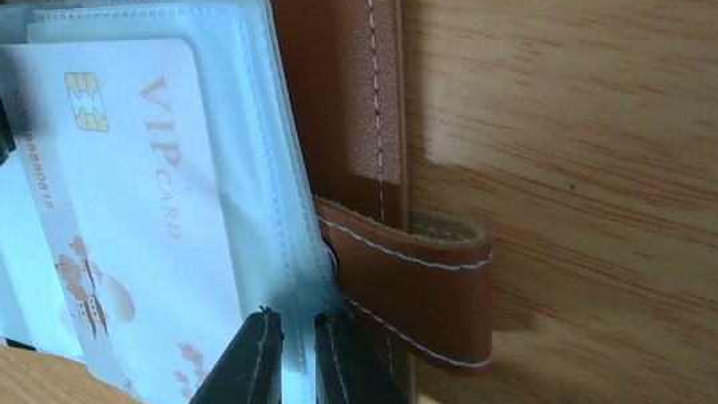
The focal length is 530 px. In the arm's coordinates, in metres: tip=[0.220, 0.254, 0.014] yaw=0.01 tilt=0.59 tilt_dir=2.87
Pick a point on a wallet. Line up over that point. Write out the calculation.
Wallet: at (411, 268)
Where the gripper would land: (299, 340)
Error right in the image ≈ 0.021 m
Error up in the image ≈ 0.023 m
Image right, in the arm's axes = (cos(yaw), sin(yaw)) = (cos(0.01), sin(0.01)) = (1.000, 0.010)
Image up, in the arm's axes = (-sin(yaw), cos(yaw)) = (-0.010, 1.000)
Move = error right × image right + error up × image up = 0.021 × (1.000, 0.010) + 0.023 × (-0.010, 1.000) = (0.021, 0.023) m
Goal = tip + move = (0.220, 0.254) + (0.021, 0.023) = (0.241, 0.277) m
Distance to move = √(0.021² + 0.023²) = 0.031 m
Lined up to begin with (within 0.02 m)? 0.031 ≥ 0.02, so no
